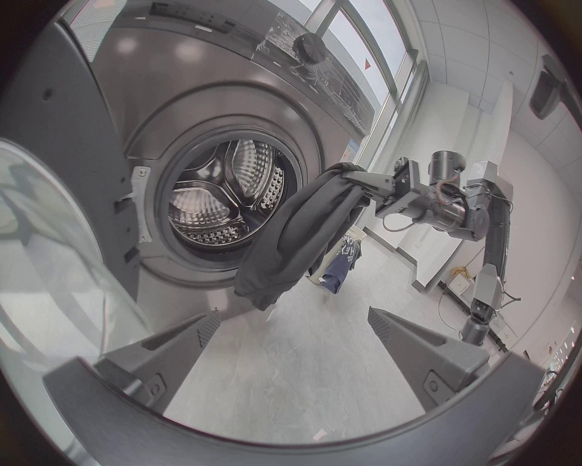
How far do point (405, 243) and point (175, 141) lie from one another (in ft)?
9.34

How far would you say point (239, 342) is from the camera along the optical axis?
482mm

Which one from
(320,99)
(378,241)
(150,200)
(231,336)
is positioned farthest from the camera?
(378,241)

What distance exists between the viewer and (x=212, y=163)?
0.46 m

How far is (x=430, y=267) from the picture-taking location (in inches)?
51.91

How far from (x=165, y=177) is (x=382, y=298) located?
138.4 cm

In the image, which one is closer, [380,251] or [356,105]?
[356,105]

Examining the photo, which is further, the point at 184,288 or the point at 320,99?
the point at 184,288

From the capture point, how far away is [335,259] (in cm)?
75.8

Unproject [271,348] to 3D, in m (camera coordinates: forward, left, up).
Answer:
(0.508, 0.073, -0.435)

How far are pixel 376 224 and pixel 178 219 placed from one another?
239.8 cm

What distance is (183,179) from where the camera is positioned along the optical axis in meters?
0.44

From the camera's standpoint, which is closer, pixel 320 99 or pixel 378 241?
pixel 320 99

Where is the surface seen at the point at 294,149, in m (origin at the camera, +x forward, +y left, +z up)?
(0.303, -0.008, 0.172)

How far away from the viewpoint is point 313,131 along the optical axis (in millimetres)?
295

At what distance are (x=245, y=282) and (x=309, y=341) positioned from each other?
0.55 m

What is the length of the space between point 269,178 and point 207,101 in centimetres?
49.1

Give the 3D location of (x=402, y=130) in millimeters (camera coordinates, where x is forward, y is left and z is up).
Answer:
(1560, -1466, 1345)

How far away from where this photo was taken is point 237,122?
0.684ft

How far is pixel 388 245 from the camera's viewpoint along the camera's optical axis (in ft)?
7.15

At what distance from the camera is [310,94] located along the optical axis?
0.23 m

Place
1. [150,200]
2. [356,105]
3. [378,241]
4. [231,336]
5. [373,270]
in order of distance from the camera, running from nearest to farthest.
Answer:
[150,200] → [356,105] → [231,336] → [373,270] → [378,241]

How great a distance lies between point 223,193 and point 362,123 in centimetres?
51.1
